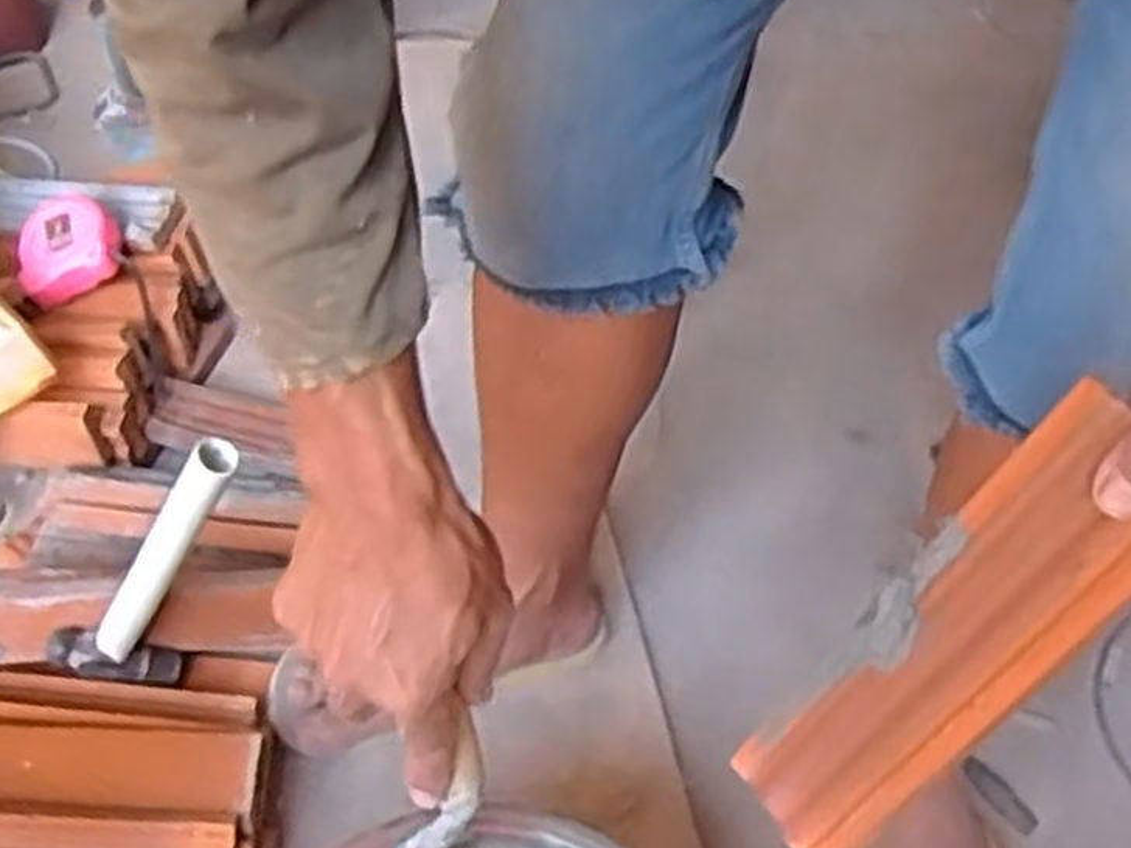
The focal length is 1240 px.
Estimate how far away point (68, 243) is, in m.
1.040
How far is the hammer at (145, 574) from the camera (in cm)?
77.3
